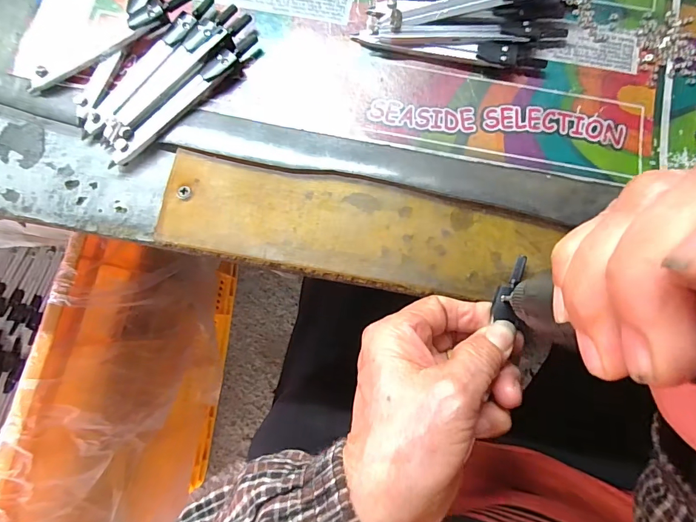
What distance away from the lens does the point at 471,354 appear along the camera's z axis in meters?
0.186

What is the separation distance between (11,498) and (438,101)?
1.500 feet

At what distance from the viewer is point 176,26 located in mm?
244

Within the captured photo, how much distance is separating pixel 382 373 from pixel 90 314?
1.141 ft

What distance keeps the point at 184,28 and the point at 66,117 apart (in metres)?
0.092

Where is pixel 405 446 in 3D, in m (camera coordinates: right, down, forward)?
(0.023, 0.074, 0.158)

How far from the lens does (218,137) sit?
23.7 cm

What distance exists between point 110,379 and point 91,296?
110 millimetres

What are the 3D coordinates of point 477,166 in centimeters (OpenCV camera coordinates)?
(7.4, -5.4, 22.5)

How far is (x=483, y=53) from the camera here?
23.5 cm

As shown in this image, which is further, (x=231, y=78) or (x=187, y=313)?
(x=187, y=313)

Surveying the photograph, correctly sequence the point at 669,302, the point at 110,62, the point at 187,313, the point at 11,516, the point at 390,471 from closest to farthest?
the point at 669,302
the point at 390,471
the point at 110,62
the point at 11,516
the point at 187,313

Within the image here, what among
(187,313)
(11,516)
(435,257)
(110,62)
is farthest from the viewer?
(187,313)

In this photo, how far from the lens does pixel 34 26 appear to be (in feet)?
0.842

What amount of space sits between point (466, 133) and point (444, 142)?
1.5 cm

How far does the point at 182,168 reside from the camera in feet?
0.776

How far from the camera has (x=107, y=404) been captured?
444 millimetres

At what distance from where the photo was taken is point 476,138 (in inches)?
9.10

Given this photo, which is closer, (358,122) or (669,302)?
(669,302)

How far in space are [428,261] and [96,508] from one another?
46.0 centimetres

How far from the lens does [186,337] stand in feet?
1.858

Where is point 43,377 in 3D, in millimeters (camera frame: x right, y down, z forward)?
(-266, 102, 350)
